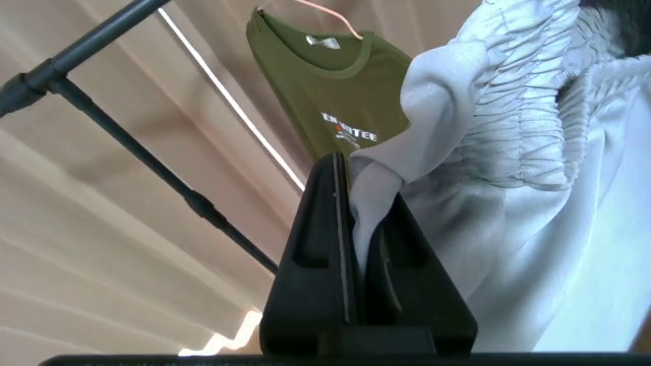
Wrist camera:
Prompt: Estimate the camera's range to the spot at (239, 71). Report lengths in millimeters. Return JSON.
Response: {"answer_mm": 709}

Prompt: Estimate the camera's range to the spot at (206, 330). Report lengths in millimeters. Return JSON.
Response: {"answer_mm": 1319}

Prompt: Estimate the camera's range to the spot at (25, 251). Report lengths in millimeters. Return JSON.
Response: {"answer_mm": 849}

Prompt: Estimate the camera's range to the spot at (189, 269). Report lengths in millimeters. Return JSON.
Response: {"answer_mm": 1057}

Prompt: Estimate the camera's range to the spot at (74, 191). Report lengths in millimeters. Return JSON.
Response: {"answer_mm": 783}

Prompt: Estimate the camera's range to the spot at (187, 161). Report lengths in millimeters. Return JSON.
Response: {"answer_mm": 818}

